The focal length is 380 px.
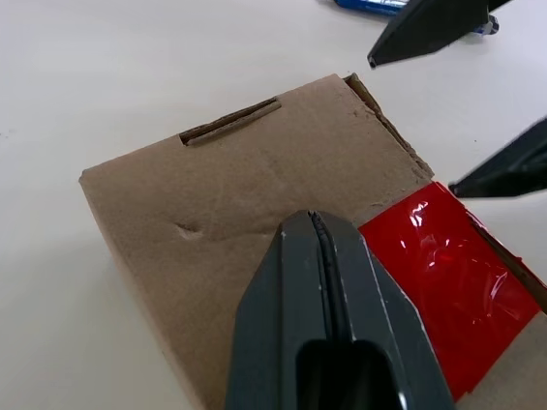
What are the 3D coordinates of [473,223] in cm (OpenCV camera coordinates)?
(6.0, 0.6, 11.2)

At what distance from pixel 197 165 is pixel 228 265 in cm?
3.2

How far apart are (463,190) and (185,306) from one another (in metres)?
0.083

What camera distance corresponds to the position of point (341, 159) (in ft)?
0.380

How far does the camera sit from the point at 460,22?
13.8cm

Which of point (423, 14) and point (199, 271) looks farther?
point (423, 14)

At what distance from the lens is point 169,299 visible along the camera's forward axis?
0.091 meters

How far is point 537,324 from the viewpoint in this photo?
0.102 meters

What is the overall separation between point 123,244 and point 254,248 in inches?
1.29

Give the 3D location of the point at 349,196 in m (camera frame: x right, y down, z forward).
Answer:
(0.022, -0.002, 0.110)

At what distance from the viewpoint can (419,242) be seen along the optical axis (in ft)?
0.342

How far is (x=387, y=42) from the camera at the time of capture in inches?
5.27

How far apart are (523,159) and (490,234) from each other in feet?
0.080

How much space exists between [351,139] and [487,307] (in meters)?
0.061

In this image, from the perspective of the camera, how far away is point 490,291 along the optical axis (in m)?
0.099

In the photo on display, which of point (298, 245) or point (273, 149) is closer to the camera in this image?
point (298, 245)

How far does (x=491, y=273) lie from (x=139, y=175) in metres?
0.101

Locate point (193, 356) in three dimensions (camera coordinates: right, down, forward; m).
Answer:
(-0.018, 0.033, 0.084)

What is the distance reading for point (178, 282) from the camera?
0.307 ft

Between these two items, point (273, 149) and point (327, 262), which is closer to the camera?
point (327, 262)

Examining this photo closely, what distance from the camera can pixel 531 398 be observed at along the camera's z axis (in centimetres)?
9.5
